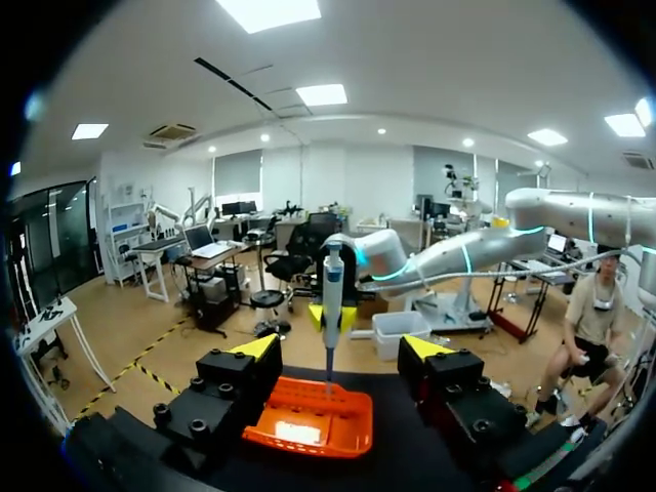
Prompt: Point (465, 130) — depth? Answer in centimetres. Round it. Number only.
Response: 277

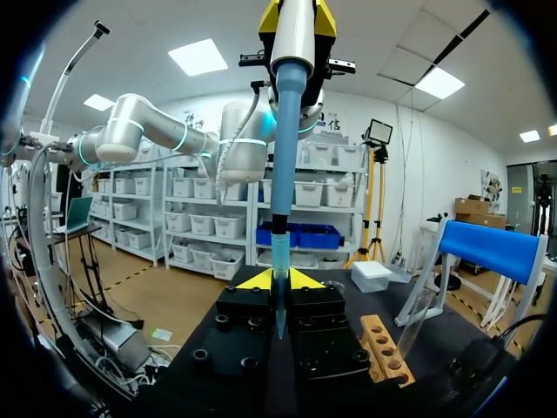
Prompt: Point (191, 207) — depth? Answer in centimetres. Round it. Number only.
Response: 244

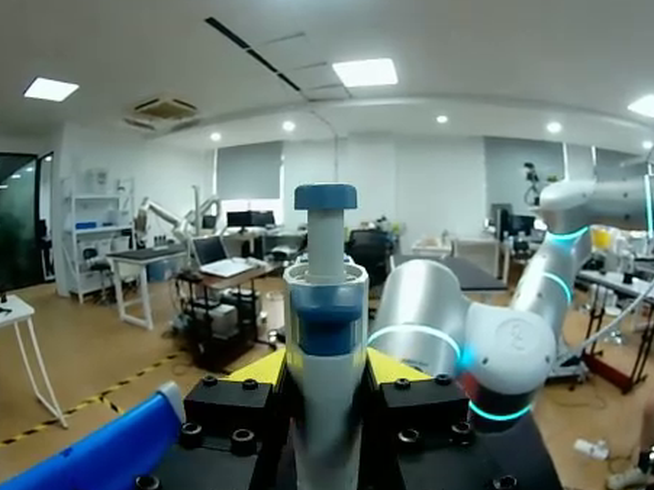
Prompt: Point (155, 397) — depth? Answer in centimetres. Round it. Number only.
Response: 25

